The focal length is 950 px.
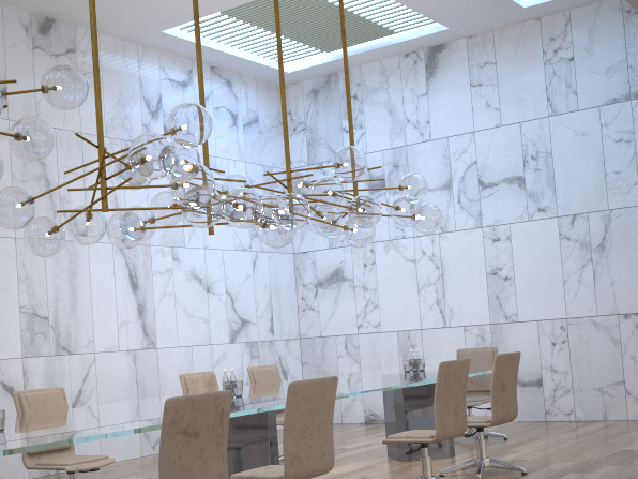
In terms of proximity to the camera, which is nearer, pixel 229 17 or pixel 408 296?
pixel 229 17

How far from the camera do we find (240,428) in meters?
6.71

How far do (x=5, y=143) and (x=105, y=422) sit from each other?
5.43 meters

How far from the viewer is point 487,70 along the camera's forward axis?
12400mm

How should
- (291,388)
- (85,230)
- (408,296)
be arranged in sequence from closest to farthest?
(291,388) → (85,230) → (408,296)

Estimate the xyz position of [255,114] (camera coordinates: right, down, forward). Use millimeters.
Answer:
(-909, -1778, 13612)

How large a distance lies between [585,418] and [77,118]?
6.95m

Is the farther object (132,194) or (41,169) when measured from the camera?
(132,194)

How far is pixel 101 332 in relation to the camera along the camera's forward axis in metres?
10.7

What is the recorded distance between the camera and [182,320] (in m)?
11.8

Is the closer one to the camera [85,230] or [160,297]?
[85,230]

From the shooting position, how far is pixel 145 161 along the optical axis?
5.57m

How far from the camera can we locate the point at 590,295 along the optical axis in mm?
11503

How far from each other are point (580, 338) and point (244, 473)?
698cm

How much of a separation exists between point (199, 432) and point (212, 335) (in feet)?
25.1

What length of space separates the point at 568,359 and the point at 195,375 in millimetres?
5102

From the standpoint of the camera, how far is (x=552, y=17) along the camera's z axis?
39.2 feet

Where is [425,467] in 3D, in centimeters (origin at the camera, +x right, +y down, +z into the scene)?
(80, 171, 705)

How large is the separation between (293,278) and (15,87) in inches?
206

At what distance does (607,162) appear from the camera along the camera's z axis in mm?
11470

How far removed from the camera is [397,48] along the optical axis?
1284 cm

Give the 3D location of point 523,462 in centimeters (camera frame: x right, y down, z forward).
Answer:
(182, 197, 837)

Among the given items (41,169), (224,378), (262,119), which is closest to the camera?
(224,378)
